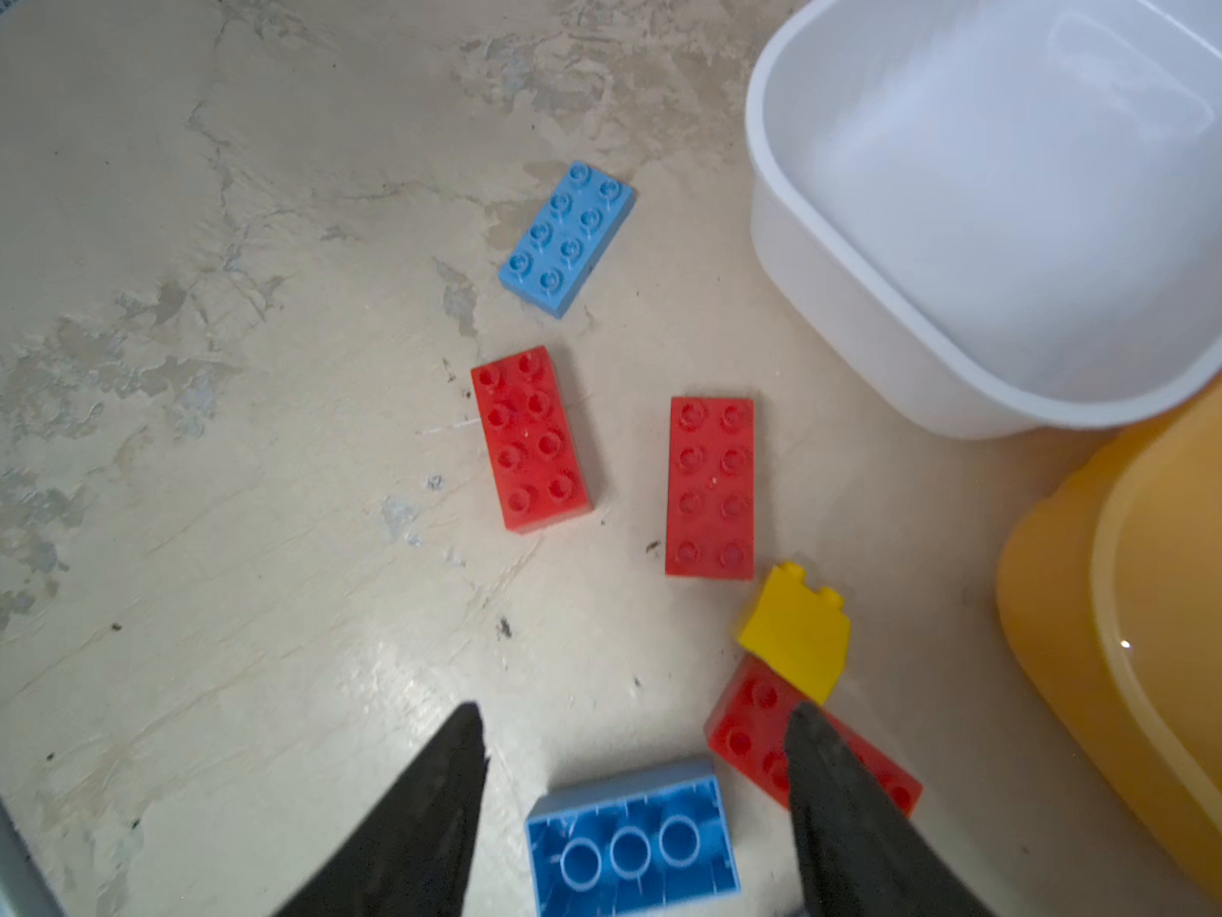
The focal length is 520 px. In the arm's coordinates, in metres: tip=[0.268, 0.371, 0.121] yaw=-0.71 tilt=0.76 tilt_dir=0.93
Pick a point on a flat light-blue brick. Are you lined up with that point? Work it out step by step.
Flat light-blue brick: at (565, 240)
Going straight down, the gripper lands at: (647, 678)
Gap right in the image ≈ -0.033 m
Gap up in the image ≈ 0.168 m
Image right, in the arm's axes = (cos(yaw), sin(yaw)) = (cos(-0.71), sin(-0.71)) = (0.758, -0.652)
Image up, in the arm's axes = (-sin(yaw), cos(yaw)) = (0.652, 0.758)
Move = gap right · image right + gap up · image up = -0.033 · (0.758, -0.652) + 0.168 · (0.652, 0.758) = (0.085, 0.149) m
Target = tip + move = (0.268, 0.371) + (0.085, 0.149) = (0.353, 0.520) m
Length of the move = √(0.085² + 0.149²) = 0.172 m
Lined up (within 0.02 m)? 0.172 ≥ 0.02, so no
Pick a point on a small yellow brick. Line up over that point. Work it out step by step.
Small yellow brick: at (796, 636)
Going straight down, the gripper lands at: (647, 678)
Gap right in the image ≈ 0.049 m
Gap up in the image ≈ 0.016 m
Image right, in the arm's axes = (cos(yaw), sin(yaw)) = (cos(-0.71), sin(-0.71)) = (0.758, -0.652)
Image up, in the arm's axes = (-sin(yaw), cos(yaw)) = (0.652, 0.758)
Move = gap right · image right + gap up · image up = 0.049 · (0.758, -0.652) + 0.016 · (0.652, 0.758) = (0.048, -0.020) m
Target = tip + move = (0.268, 0.371) + (0.048, -0.020) = (0.316, 0.351) m
Length of the move = √(0.048² + (-0.020)²) = 0.052 m
Lined up before the move (within 0.02 m)? 0.052 ≥ 0.02, so no
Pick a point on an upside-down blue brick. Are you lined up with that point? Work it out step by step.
Upside-down blue brick: at (628, 853)
Going straight down, the gripper lands at: (647, 678)
Gap right in the image ≈ -0.006 m
Gap up in the image ≈ -0.047 m
Image right, in the arm's axes = (cos(yaw), sin(yaw)) = (cos(-0.71), sin(-0.71)) = (0.758, -0.652)
Image up, in the arm's axes = (-sin(yaw), cos(yaw)) = (0.652, 0.758)
Move = gap right · image right + gap up · image up = -0.006 · (0.758, -0.652) + (-0.047) · (0.652, 0.758) = (-0.035, -0.032) m
Target = tip + move = (0.268, 0.371) + (-0.035, -0.032) = (0.233, 0.339) m
Length of the move = √((-0.035)² + (-0.032)²) = 0.047 m
Lined up (within 0.02 m)? 0.047 ≥ 0.02, so no
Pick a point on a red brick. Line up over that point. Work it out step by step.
Red brick: at (745, 735)
Going straight down, the gripper lands at: (647, 678)
Gap right in the image ≈ 0.033 m
Gap up in the image ≈ -0.014 m
Image right, in the arm's axes = (cos(yaw), sin(yaw)) = (cos(-0.71), sin(-0.71)) = (0.758, -0.652)
Image up, in the arm's axes = (-sin(yaw), cos(yaw)) = (0.652, 0.758)
Move = gap right · image right + gap up · image up = 0.033 · (0.758, -0.652) + (-0.014) · (0.652, 0.758) = (0.016, -0.032) m
Target = tip + move = (0.268, 0.371) + (0.016, -0.032) = (0.284, 0.339) m
Length of the move = √(0.016² + (-0.032)²) = 0.036 m
Lined up before the move (within 0.02 m)? 0.036 ≥ 0.02, so no
